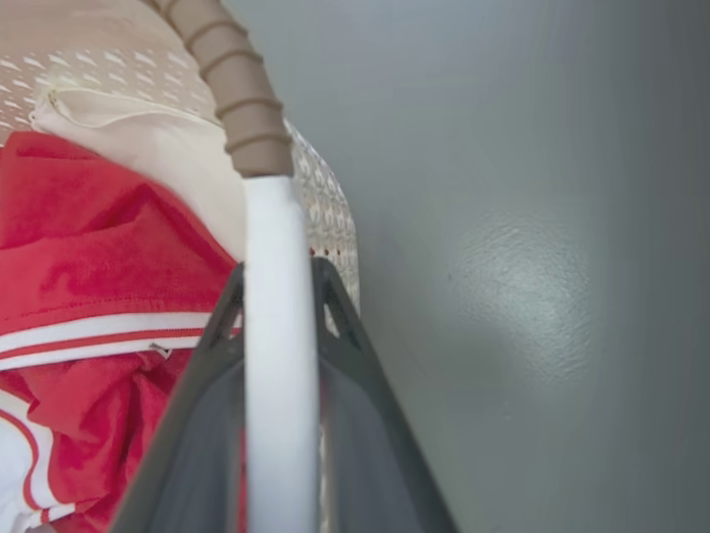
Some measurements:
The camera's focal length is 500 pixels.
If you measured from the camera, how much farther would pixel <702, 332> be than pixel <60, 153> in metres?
0.046
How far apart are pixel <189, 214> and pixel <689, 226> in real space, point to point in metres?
0.188
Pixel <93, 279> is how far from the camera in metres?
0.152
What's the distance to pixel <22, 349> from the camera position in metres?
0.147
